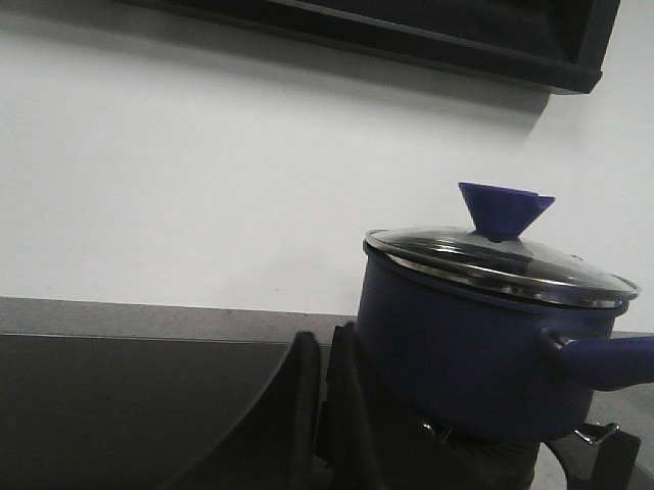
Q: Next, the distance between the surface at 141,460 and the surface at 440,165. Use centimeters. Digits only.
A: 44.5
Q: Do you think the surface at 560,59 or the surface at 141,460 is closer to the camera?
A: surface at 141,460
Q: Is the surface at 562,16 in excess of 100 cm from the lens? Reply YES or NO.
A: NO
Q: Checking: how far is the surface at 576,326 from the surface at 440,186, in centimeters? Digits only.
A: 37.0
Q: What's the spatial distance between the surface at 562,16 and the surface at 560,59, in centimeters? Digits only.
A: 5.1
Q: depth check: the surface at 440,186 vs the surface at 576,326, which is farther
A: surface at 440,186
